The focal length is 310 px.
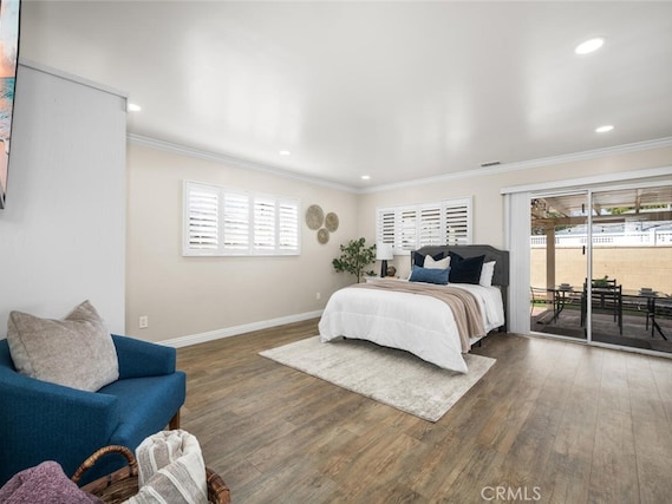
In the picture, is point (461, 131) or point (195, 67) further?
point (461, 131)

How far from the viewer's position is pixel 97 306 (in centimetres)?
211

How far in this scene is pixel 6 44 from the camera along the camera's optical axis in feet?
3.16

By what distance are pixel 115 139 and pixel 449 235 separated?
463 centimetres

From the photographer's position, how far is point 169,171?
3.97 meters

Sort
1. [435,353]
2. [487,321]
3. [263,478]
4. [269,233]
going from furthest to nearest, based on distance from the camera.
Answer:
[269,233] > [487,321] > [435,353] > [263,478]

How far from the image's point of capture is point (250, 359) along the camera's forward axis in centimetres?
351

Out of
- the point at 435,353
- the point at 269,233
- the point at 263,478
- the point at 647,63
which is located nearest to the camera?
the point at 263,478

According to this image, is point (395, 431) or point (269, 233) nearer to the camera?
point (395, 431)

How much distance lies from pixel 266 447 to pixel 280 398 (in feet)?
2.10

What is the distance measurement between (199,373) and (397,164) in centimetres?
377

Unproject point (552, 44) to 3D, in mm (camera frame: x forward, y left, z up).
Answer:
(1917, -1374, 1318)

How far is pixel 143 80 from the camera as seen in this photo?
2.50 meters

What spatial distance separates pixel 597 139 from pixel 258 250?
15.2 feet

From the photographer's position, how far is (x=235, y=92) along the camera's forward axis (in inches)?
104

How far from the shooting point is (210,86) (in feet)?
8.39

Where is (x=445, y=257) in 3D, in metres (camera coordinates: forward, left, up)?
(4.77, -1.72, -0.09)

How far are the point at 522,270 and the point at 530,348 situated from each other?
1189mm

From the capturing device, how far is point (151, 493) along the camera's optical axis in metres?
0.81

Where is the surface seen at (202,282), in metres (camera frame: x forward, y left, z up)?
(4.25, 1.79, -0.42)

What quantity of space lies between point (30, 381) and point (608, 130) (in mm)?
4945

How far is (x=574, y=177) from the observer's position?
4057 mm
